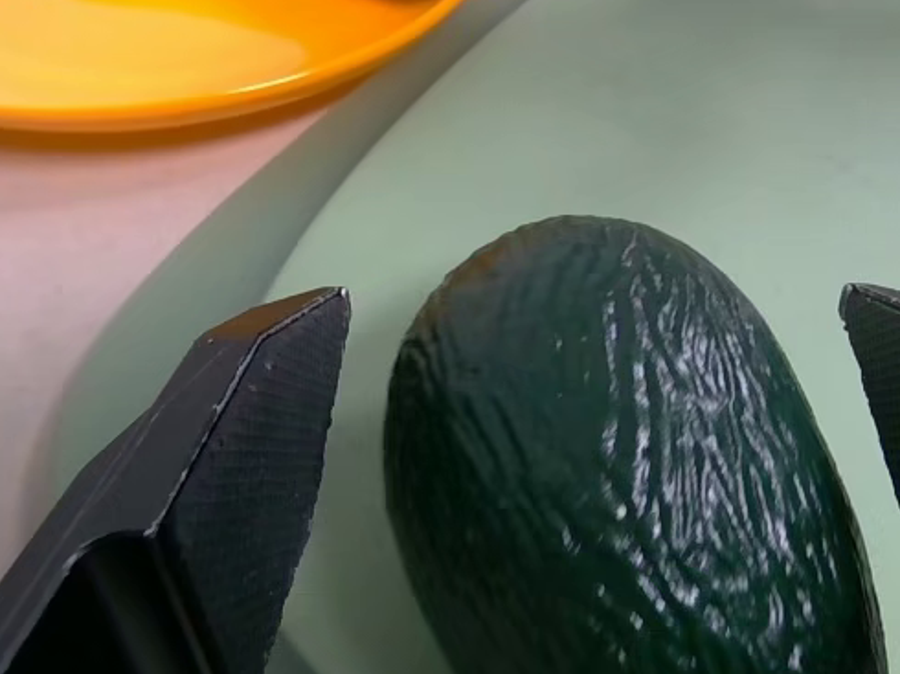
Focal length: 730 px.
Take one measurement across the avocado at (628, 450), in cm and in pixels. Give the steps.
True size ≈ 5.6 cm
Opposite edges: (382, 450), (827, 450)
Apparent size = 827 - 382 = 445 px
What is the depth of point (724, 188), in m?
0.169
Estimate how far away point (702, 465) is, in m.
0.079
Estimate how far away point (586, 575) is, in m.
0.073
